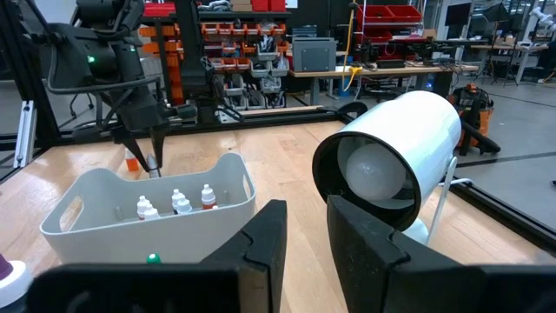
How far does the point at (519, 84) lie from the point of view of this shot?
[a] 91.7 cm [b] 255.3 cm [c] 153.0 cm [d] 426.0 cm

[d]

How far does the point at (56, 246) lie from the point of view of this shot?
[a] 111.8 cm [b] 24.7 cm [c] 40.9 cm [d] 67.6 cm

[b]

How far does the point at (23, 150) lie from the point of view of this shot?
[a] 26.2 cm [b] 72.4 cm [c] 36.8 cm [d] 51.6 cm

[d]

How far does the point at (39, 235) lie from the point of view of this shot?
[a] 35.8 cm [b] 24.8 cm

[a]

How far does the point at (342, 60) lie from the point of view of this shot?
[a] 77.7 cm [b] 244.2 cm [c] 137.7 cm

[b]

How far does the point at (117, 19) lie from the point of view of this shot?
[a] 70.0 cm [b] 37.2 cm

[b]

